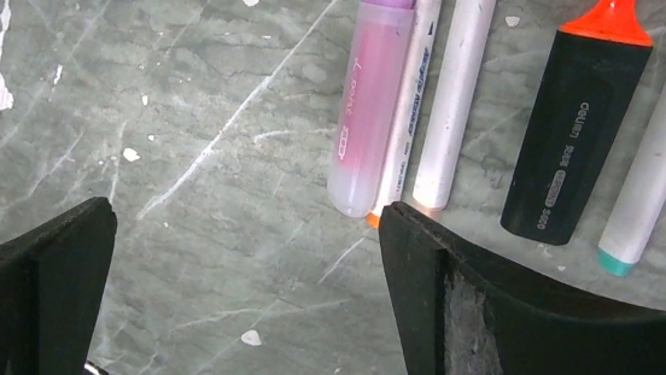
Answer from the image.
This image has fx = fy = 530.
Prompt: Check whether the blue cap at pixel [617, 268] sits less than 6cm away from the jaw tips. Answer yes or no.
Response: no

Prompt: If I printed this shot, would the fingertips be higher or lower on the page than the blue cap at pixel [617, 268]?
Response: higher

